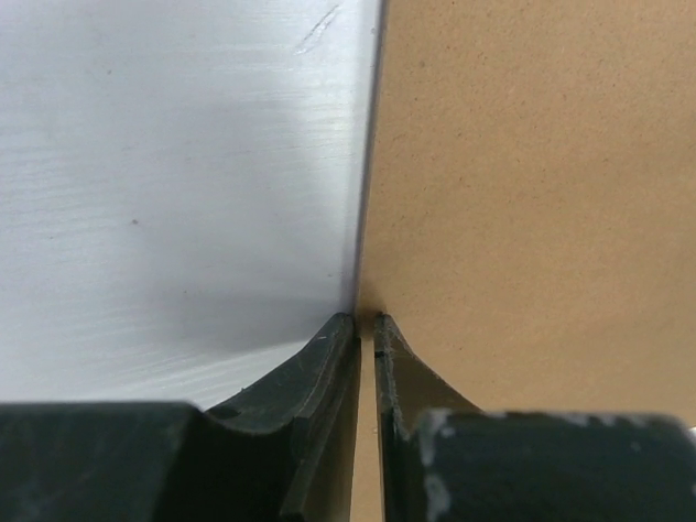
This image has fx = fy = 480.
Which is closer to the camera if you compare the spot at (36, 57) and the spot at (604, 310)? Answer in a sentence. Of the spot at (36, 57) and the spot at (604, 310), the lower depth value goes to the spot at (36, 57).
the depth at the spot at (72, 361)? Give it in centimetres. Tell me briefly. The spot at (72, 361) lies at roughly 12.6cm from the camera.
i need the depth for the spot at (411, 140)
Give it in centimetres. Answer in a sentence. The photo places the spot at (411, 140) at a depth of 11.7cm.
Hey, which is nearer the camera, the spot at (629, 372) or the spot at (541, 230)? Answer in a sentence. Of the spot at (629, 372) and the spot at (541, 230), the lower depth value goes to the spot at (541, 230).
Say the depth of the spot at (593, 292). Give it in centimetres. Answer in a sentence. The camera sees the spot at (593, 292) at a depth of 18.0cm.
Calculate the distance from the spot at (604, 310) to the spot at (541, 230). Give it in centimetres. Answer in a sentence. The Euclidean distance from the spot at (604, 310) to the spot at (541, 230) measures 6.7cm.
